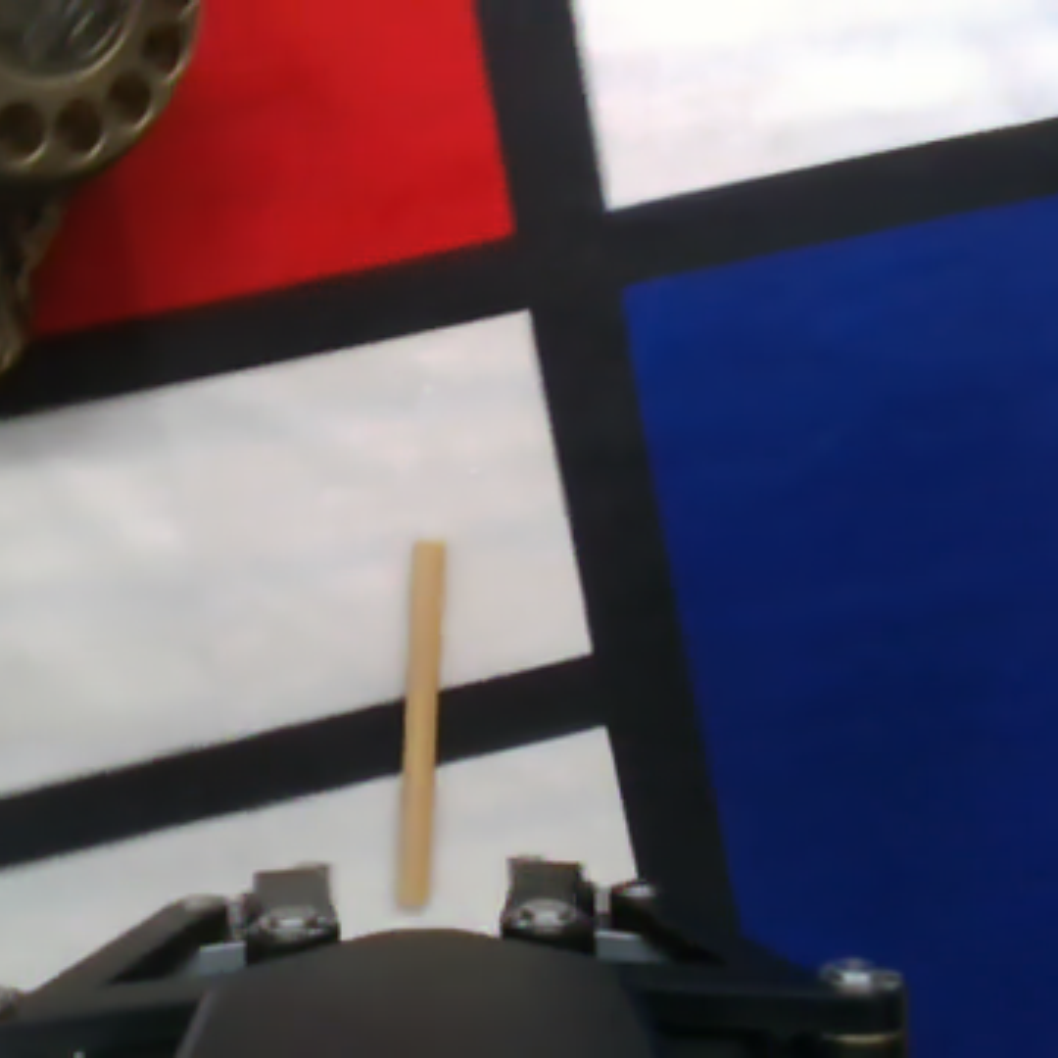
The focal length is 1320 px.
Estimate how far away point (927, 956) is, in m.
0.385
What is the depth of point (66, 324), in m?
0.352
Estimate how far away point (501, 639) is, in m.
0.368
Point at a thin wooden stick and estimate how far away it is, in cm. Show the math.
Pixel: (430, 556)
Edge pixels: (413, 909), (429, 542)
Apparent span = √((429 − 413)² + (909 − 542)²) = 367 px
True span ≈ 10.3 cm
Distance = focal length × true span / apparent span = 1320 × 10.3 / 367 = 37.0 cm
